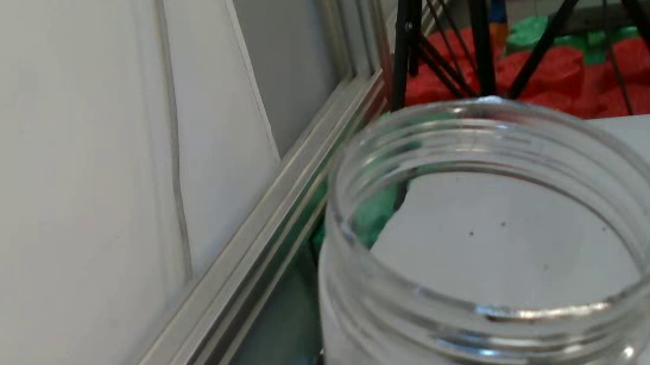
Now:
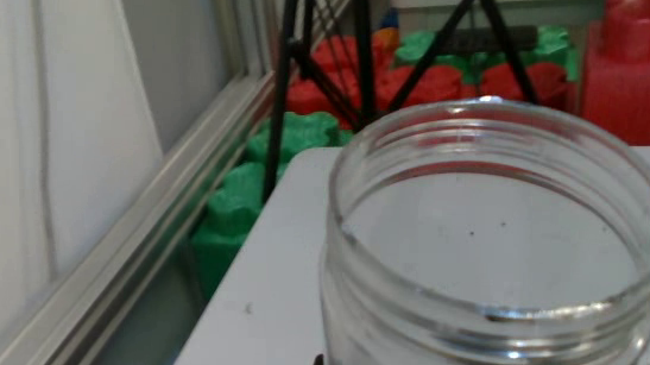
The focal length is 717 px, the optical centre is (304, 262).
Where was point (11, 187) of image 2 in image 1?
[146, 190]
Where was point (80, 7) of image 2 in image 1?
[200, 15]
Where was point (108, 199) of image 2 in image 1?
[233, 202]
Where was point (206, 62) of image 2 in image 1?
[316, 66]
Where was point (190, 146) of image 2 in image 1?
[307, 148]
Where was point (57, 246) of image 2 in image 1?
[190, 249]
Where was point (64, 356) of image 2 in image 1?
[206, 351]
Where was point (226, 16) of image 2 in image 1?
[333, 18]
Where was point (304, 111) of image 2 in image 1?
[417, 106]
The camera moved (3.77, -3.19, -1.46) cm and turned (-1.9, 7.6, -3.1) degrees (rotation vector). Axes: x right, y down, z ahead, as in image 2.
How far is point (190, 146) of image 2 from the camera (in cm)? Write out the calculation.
In image 1: (307, 148)
Lens distortion: small
With the camera's turn undone = (307, 148) rotated by (1.9, -7.6, 3.1) degrees = (218, 120)
Disparity in x = 218 - 190 = 28 px
Pixels from centre = 218 - 304 = -86 px
Depth = (focal length * move right - pixels from centre * move ahead) / disparity = (717 * 3.77 - (-86) * (-1.46)) / 28 = (2703.09 - 125.56) / 28 = 2577.53 / 28 = 92.1 cm
